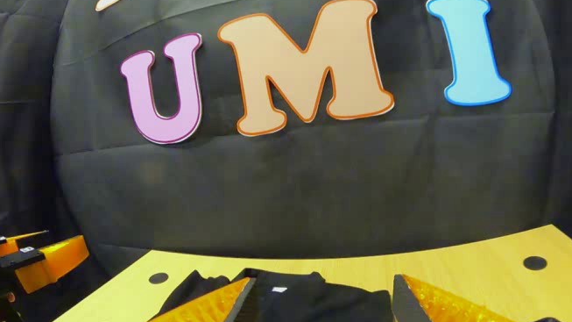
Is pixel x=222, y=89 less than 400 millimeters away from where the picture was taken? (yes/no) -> no
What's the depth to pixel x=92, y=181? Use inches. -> 30.4 inches
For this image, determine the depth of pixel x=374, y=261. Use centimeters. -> 52.9 centimeters
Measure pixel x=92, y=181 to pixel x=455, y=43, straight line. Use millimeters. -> 1074 millimeters
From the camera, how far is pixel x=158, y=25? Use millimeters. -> 657 millimeters
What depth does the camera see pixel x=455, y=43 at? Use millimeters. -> 489 millimeters
